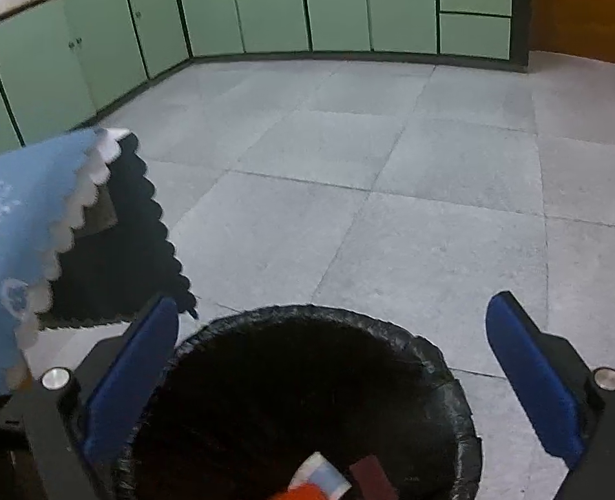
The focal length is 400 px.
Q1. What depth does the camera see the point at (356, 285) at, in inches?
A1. 33.3 in

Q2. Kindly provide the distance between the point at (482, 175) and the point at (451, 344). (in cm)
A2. 57.9 cm

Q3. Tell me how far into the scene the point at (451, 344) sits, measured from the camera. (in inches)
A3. 27.4 in

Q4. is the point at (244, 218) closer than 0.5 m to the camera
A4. No

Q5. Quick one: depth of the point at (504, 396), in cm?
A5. 60.0 cm

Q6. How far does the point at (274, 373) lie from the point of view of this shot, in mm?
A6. 476 mm

